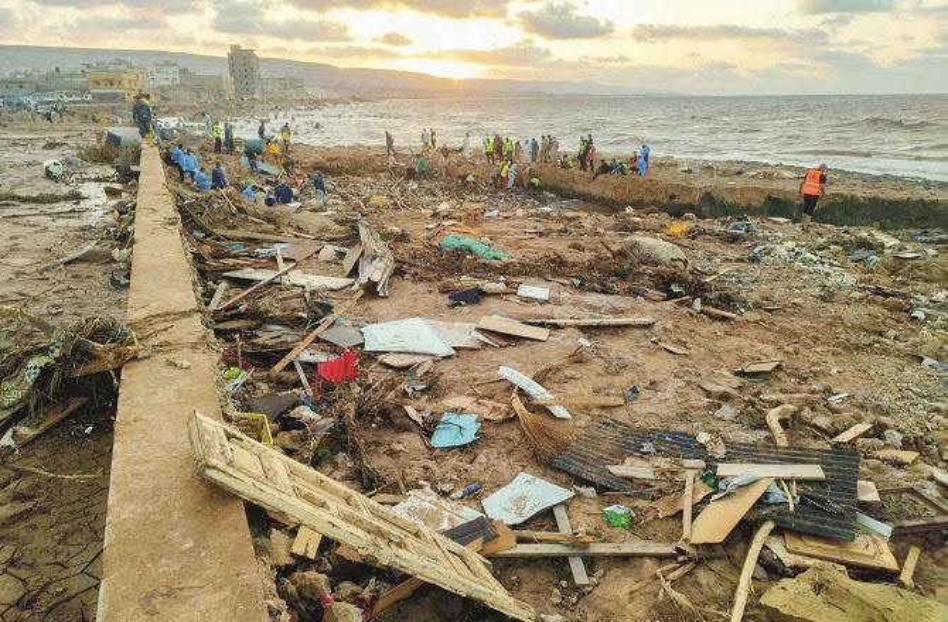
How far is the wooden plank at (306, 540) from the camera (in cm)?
310.0
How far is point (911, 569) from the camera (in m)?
3.640
